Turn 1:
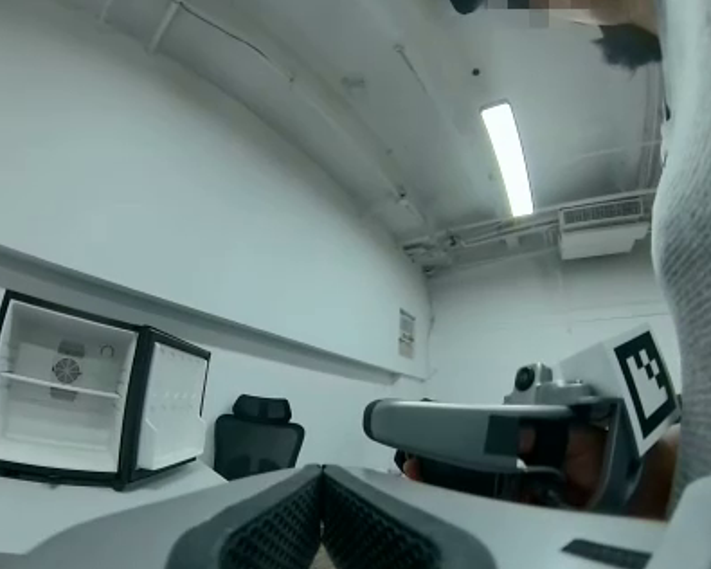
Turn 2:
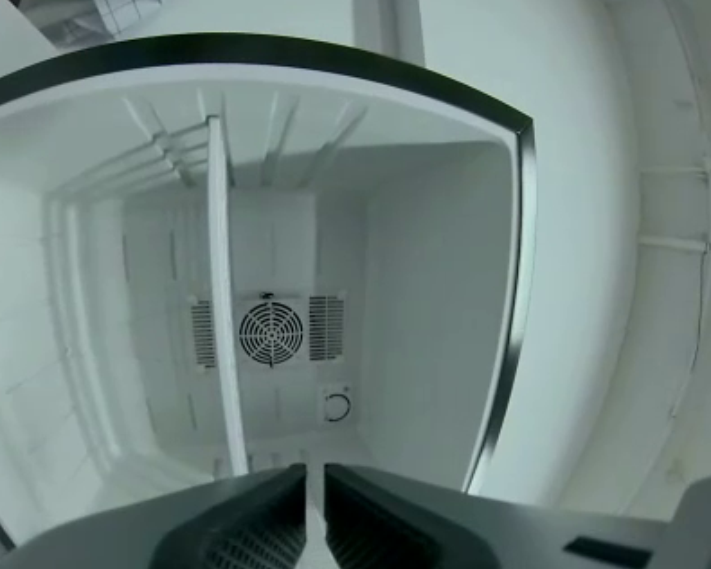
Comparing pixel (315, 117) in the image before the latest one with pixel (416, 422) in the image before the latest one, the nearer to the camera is pixel (416, 422) in the image before the latest one.
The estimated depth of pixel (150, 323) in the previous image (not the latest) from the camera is 1.17 m.
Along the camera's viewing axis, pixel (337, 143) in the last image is 0.20 m out.
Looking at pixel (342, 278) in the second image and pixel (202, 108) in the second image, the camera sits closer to pixel (202, 108) in the second image.
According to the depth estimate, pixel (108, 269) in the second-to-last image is 0.99 m from the camera.
